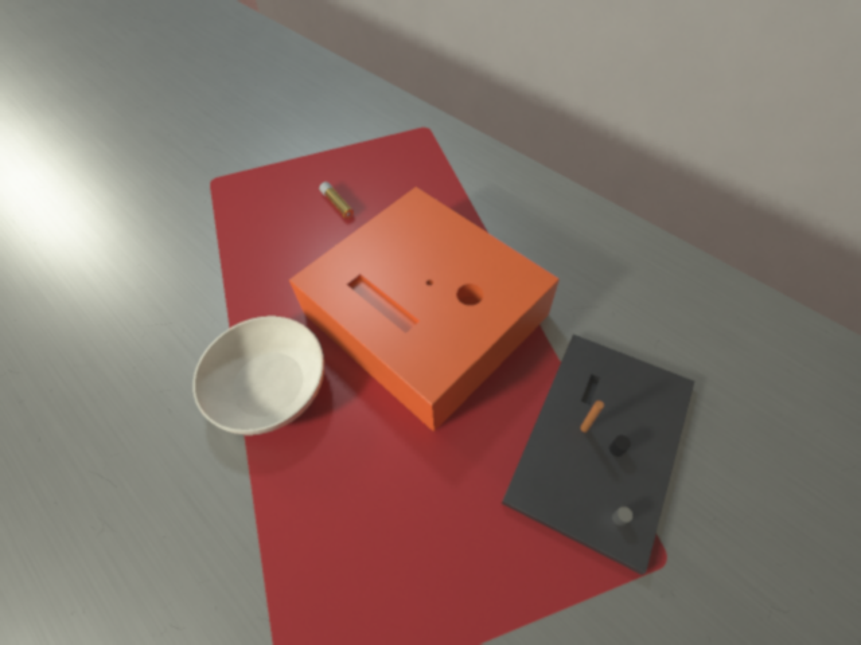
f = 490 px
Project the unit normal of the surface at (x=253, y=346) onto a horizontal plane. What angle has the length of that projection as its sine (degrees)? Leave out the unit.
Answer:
32
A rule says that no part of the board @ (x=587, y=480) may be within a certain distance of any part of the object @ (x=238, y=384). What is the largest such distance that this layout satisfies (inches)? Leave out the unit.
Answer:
5
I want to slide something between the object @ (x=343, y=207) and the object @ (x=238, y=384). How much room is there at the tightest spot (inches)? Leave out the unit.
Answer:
5
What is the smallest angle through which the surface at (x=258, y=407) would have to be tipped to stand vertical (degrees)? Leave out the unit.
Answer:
90
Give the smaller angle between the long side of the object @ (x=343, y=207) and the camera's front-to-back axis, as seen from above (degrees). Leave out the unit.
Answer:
32
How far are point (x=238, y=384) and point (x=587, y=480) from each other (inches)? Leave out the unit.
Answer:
9
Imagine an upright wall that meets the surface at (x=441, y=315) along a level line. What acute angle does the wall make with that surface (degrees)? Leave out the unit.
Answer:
90
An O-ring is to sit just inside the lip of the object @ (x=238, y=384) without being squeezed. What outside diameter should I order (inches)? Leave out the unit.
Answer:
3
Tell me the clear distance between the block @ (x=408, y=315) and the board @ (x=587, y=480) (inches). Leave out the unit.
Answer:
1
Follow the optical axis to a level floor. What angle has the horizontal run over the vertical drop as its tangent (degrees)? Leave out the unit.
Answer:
33
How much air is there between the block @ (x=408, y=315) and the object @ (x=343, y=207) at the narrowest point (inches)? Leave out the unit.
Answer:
2
